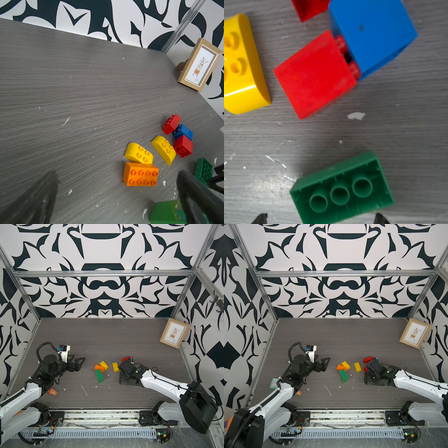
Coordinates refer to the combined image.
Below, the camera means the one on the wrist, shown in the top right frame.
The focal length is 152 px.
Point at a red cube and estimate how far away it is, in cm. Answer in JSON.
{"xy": [315, 74], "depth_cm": 8.5}
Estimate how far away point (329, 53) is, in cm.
8.3
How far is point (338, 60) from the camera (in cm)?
8.3
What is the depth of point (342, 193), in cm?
10.8
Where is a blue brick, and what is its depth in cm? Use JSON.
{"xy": [372, 32], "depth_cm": 7.8}
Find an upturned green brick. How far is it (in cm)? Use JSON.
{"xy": [341, 190], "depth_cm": 10.9}
